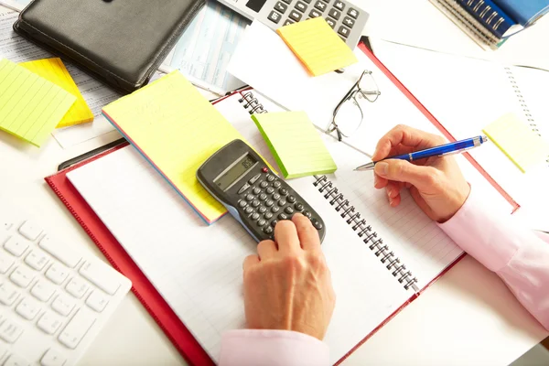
the depth at the blue ballpoint pen located at [434, 151]?
Answer: about 68.1 cm
Does the yellow note with writing located at [176, 134] fall at a range of less than 44 cm from the camera? (Y/N)
Answer: N
Measure the blue ballpoint pen located at [434, 151] to the black calculator located at [252, 191], straight line.
Answer: about 19.4 cm
Who's farther from the camera here, the spot at [426, 46] or the black calculator located at [252, 191]?
Answer: the spot at [426, 46]
How far does the camera sit from the spot at [227, 100]?
Answer: about 70.5 cm
